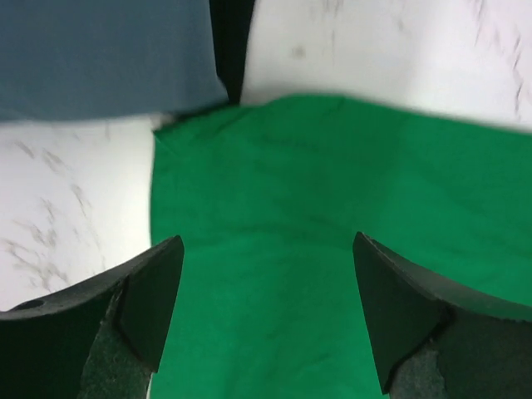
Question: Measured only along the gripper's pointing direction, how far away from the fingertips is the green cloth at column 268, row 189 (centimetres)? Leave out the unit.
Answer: 8.8

